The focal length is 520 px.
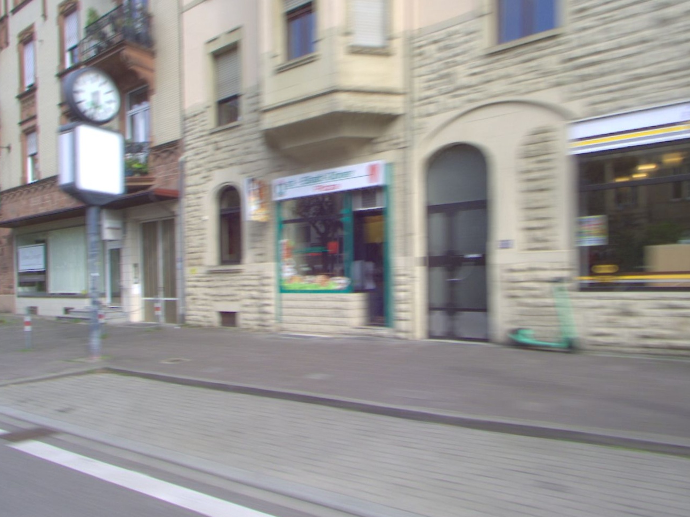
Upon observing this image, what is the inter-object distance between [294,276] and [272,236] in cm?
118

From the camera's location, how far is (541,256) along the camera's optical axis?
8851mm

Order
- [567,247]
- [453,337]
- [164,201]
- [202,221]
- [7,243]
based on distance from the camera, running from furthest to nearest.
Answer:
[7,243]
[164,201]
[202,221]
[453,337]
[567,247]

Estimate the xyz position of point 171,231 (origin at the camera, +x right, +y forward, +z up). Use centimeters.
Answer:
(-518, 1553, 76)

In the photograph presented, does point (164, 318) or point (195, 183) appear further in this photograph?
point (164, 318)

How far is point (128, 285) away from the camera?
1644 cm

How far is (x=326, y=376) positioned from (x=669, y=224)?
9.69m

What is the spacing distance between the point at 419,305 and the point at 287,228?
403 cm

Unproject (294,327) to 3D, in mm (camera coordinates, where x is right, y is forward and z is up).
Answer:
(-1179, 12020, -1542)

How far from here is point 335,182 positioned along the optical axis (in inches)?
442

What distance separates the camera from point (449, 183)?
10180 mm

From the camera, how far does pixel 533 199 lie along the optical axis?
8958 millimetres

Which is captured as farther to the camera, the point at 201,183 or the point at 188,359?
the point at 201,183

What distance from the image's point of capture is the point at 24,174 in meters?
21.2

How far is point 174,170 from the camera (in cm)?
1512

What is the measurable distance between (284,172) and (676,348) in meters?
8.43

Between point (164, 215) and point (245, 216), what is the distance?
3883mm

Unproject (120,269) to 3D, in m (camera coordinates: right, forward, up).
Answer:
(-7.64, 17.69, -0.36)

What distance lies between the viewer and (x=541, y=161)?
8.92m

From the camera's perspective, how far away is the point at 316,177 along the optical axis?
38.0 feet

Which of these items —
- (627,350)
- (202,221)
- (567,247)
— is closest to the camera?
(627,350)

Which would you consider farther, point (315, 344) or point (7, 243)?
point (7, 243)

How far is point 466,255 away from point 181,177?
878 cm
